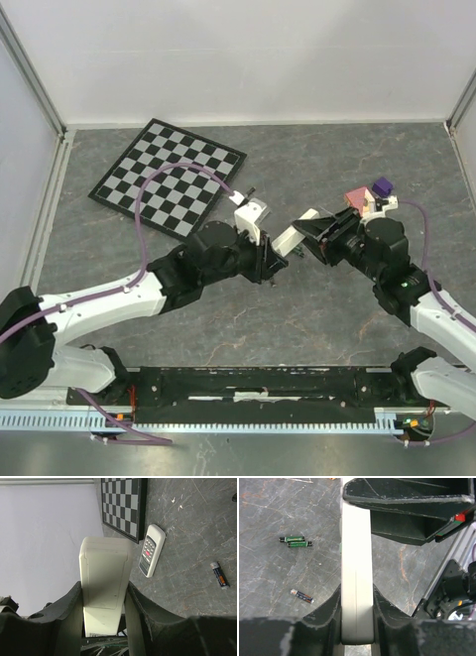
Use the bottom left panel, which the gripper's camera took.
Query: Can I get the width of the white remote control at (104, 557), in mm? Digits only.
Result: 34
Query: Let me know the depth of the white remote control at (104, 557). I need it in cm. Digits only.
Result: 11
